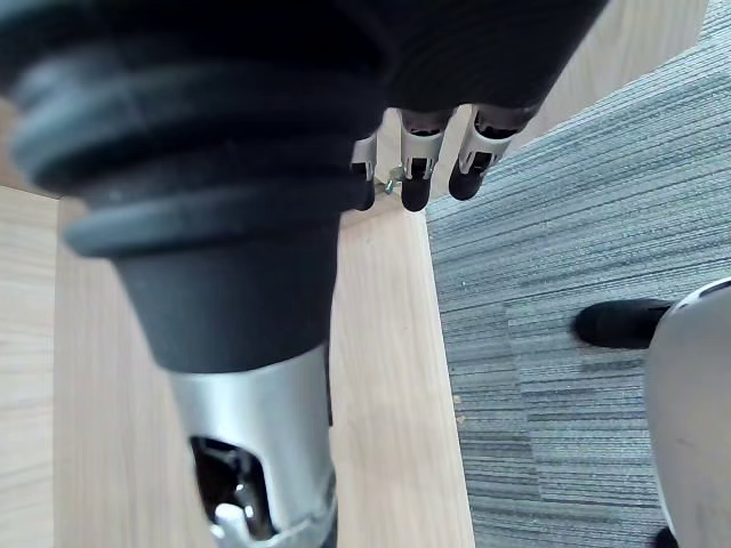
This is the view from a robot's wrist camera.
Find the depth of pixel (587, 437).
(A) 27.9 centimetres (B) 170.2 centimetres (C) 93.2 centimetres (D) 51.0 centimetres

(D)

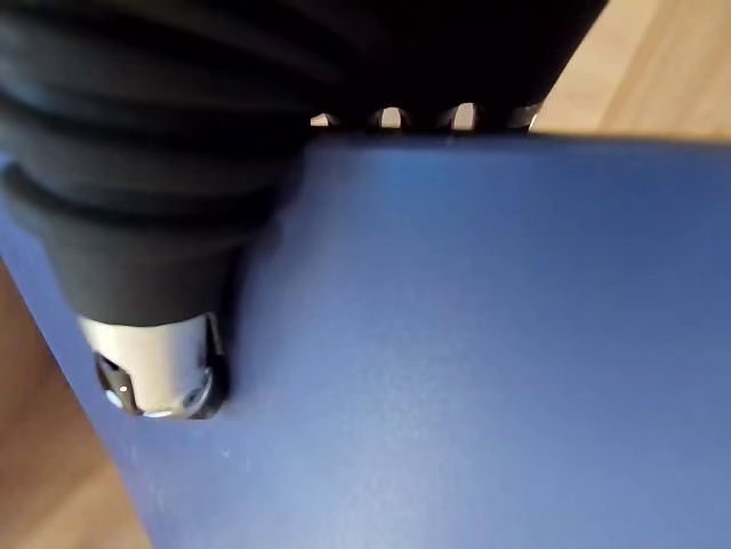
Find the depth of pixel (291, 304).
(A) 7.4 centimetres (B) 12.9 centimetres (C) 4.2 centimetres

(A)

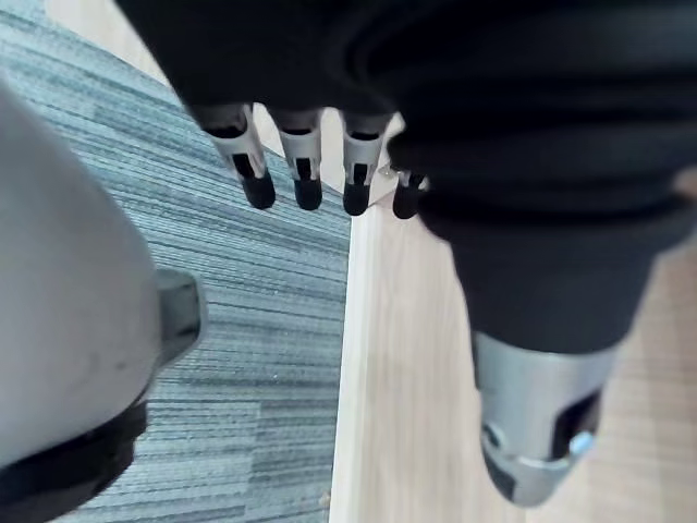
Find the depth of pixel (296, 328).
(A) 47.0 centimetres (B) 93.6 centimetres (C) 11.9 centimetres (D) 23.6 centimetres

(A)

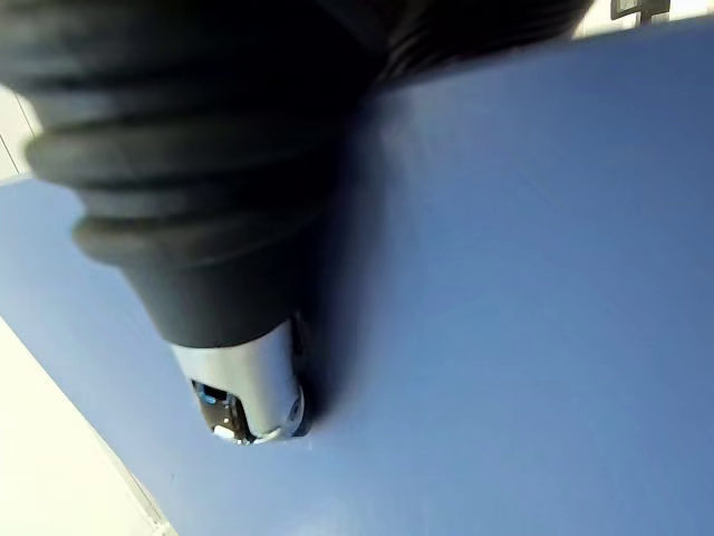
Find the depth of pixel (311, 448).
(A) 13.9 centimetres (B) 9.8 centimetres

(A)

